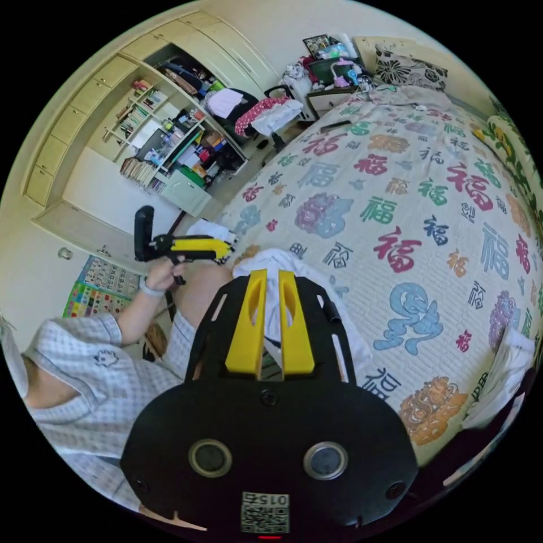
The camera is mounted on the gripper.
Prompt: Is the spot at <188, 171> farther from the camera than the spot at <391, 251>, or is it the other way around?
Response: The spot at <188, 171>.

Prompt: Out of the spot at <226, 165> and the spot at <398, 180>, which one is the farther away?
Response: The spot at <226, 165>.

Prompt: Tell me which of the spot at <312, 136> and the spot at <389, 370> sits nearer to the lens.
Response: The spot at <389, 370>.

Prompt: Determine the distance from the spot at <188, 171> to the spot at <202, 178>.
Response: 0.272 metres.

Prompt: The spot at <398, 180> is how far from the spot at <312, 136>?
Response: 0.607 metres.

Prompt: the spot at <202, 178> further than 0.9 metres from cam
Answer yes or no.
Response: Yes.

